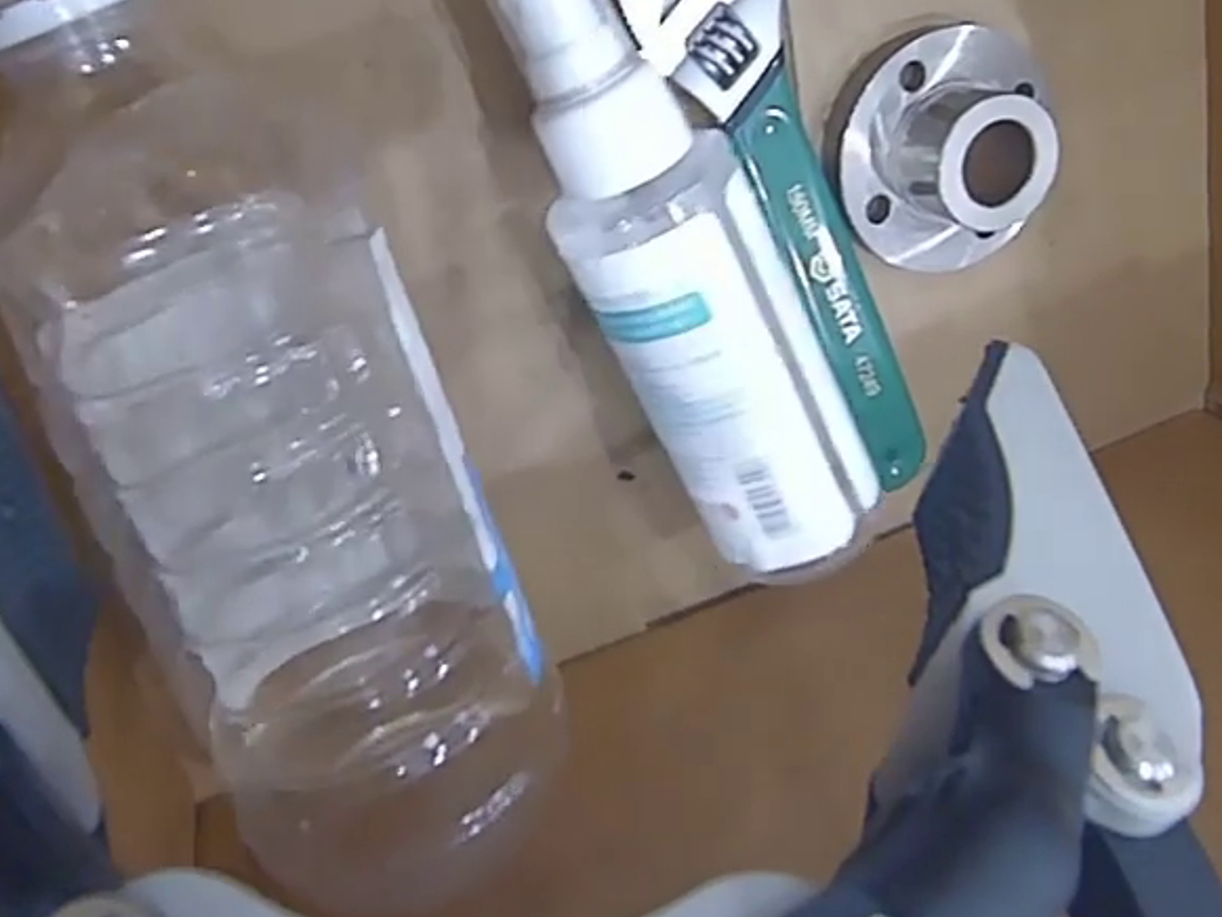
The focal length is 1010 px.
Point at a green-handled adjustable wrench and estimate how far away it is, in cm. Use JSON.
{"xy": [716, 36], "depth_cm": 18.8}
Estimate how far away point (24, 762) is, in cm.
7.8
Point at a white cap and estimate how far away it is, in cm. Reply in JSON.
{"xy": [613, 129], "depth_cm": 18.0}
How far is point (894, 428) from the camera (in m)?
0.222
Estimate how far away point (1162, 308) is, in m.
0.242
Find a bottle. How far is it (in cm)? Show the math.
Location: (659, 228)
Edges: (585, 300), (763, 220)
Size in pixels = √((763 − 585)² + (300 − 220)²) = 195 px
Physical size ≈ 3.7 cm
Depth = focal length × physical size ÷ size in pixels = 1010 × 3.7 ÷ 195 = 19.2 cm
